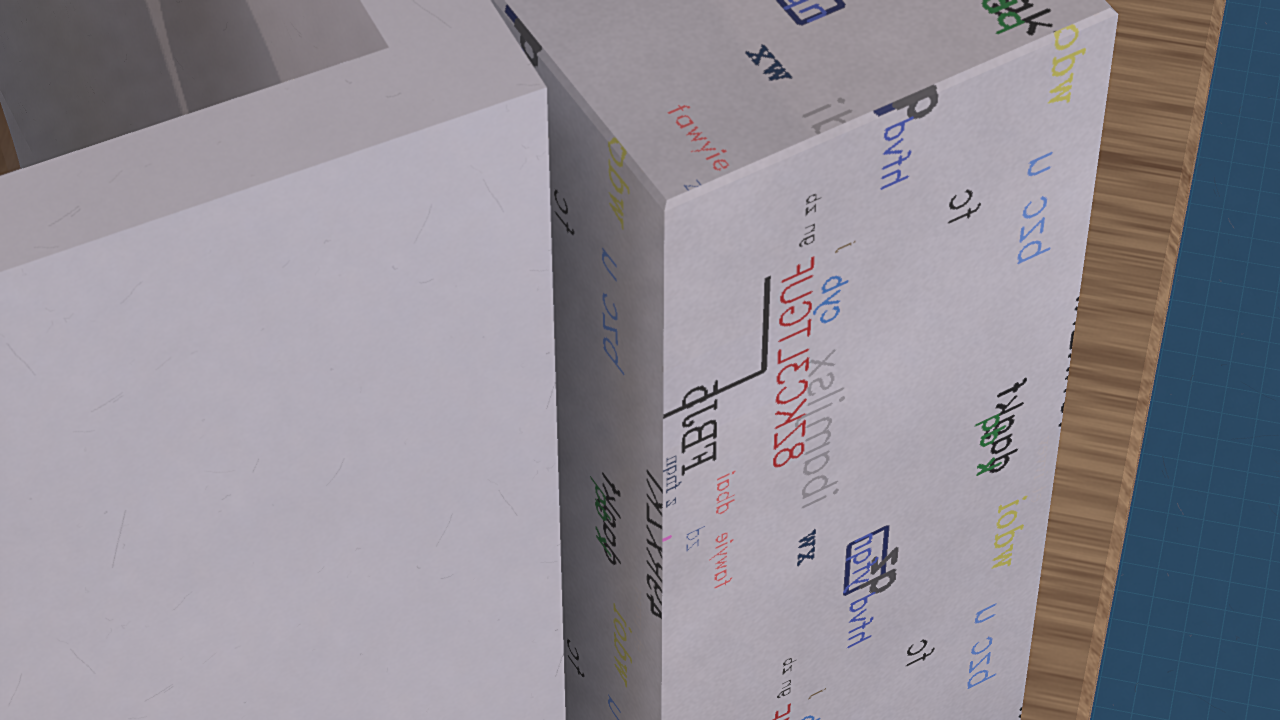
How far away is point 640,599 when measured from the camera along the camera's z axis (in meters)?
0.495

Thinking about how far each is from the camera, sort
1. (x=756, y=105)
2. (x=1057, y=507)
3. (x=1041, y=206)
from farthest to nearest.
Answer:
(x=1057, y=507) > (x=1041, y=206) > (x=756, y=105)

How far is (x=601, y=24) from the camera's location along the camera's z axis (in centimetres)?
44.7

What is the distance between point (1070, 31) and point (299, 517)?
0.375 ft

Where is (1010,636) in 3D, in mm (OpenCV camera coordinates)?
(56, 42, 546)

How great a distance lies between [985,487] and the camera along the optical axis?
512mm

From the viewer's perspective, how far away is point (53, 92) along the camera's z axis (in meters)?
0.659

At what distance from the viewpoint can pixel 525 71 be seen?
417mm

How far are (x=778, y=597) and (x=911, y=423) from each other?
33 millimetres

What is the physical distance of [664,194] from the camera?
0.428 meters

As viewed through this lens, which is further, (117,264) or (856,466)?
(856,466)

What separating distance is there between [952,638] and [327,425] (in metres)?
0.132

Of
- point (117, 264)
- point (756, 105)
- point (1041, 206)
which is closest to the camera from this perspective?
point (117, 264)

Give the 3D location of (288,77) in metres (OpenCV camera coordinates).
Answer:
(-0.046, -0.037, 0.475)

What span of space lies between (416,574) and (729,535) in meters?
0.044

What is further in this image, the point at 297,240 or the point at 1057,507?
the point at 1057,507

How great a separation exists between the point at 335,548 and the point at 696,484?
4.9 centimetres

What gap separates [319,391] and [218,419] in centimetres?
1.3

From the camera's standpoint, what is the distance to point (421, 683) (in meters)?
0.491

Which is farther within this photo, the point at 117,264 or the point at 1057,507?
the point at 1057,507

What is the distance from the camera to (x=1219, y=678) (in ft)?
4.626

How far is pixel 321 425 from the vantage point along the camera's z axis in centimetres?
44.1

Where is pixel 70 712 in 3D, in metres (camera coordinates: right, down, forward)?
(-0.073, 0.045, 0.460)
